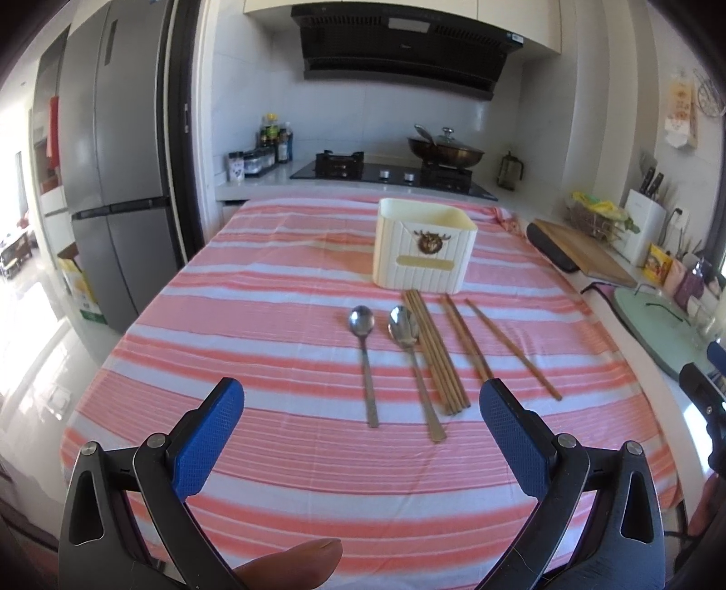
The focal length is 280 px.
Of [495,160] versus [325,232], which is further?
[495,160]

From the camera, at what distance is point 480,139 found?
3.773ft

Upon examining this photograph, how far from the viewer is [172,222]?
0.813 meters

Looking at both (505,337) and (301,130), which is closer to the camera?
(505,337)

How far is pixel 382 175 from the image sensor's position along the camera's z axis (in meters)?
0.912

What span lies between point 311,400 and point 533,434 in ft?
0.833

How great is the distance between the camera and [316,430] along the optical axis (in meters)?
0.258

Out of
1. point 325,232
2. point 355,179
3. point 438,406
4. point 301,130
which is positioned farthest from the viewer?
point 301,130

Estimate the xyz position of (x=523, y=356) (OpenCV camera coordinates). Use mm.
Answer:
(238, 81, 355)

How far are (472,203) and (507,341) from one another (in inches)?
23.18

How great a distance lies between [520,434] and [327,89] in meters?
1.454

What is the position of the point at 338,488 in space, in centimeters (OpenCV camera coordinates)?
(-2.0, 16.7, 20.9)

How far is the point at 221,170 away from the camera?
822mm

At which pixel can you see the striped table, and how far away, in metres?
(272, 291), 0.444 metres

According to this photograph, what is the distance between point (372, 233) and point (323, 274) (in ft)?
0.729

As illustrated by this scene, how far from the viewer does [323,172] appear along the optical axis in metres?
0.985

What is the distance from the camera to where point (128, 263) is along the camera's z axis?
36.43 inches

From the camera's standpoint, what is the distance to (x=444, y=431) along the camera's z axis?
0.263 meters
